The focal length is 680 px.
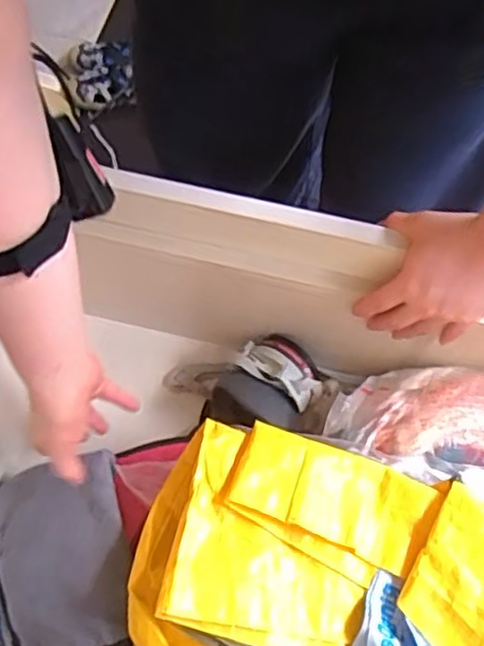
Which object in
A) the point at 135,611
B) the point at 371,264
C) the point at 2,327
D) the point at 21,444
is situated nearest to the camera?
the point at 2,327

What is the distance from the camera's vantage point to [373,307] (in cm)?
61.6

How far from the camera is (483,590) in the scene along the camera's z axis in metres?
0.507

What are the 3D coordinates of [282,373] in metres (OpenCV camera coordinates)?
(0.043, 0.053, 0.690)

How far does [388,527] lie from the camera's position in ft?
1.798

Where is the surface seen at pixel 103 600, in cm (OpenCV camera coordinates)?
(-11.7, 23.7, 56.1)

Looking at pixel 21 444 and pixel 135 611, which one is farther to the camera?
pixel 21 444

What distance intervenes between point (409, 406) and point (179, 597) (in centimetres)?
28.1

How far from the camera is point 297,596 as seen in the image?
0.518 metres

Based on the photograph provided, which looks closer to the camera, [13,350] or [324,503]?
[13,350]

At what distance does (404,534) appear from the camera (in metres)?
0.546

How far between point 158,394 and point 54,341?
30.2 cm

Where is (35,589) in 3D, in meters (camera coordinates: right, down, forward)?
(-0.182, 0.236, 0.586)

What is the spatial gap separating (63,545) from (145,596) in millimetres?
103

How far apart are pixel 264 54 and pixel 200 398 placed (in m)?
0.367

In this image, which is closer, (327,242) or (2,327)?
(2,327)

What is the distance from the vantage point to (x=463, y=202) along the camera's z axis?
2.529 ft

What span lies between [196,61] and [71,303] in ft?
1.093

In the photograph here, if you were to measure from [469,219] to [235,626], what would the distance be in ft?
1.194

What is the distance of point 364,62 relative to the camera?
623 millimetres

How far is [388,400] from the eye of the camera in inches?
25.68

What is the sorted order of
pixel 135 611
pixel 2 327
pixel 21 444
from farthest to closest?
1. pixel 21 444
2. pixel 135 611
3. pixel 2 327

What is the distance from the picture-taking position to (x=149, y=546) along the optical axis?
1.791ft
